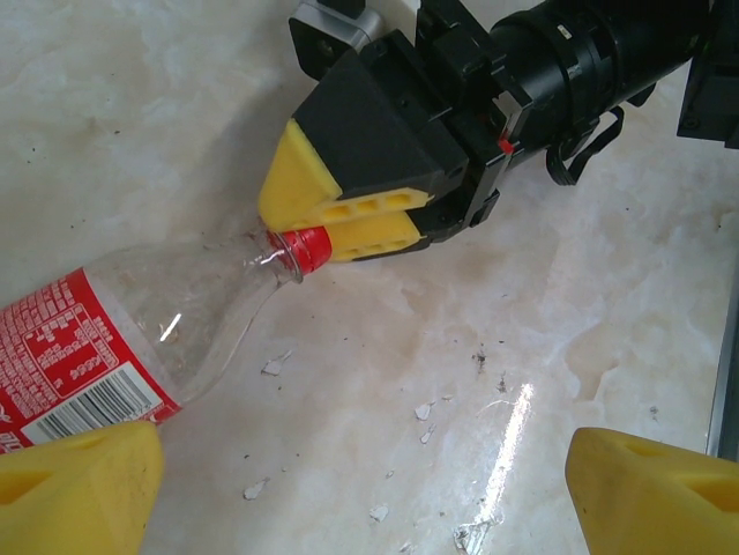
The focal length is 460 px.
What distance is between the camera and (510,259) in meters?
0.252

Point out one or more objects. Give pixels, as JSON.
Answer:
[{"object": "clear red-labelled plastic bottle", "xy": [127, 347]}]

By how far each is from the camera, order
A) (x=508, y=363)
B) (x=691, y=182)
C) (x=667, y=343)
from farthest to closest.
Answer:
(x=691, y=182) > (x=667, y=343) > (x=508, y=363)

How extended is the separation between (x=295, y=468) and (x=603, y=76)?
206 mm

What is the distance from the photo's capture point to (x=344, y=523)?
0.190 meters

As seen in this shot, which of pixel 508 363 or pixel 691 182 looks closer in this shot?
pixel 508 363

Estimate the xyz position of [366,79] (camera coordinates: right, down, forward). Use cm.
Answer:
(0.2, -7.1, 15.9)

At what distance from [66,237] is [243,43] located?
14.9 centimetres

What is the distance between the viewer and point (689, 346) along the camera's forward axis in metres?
0.256

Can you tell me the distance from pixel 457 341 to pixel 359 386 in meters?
0.055

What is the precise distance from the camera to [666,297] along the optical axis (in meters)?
0.265

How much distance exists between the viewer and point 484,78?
0.513 ft

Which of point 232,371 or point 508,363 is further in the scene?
point 508,363

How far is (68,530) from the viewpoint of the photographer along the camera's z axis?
6.6 centimetres

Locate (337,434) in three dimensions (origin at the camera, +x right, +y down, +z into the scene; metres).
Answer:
(-0.011, 0.068, 0.202)

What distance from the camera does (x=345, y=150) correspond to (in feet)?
0.508

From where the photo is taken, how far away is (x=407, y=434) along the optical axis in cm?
20.8

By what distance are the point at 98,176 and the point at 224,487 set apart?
158 mm
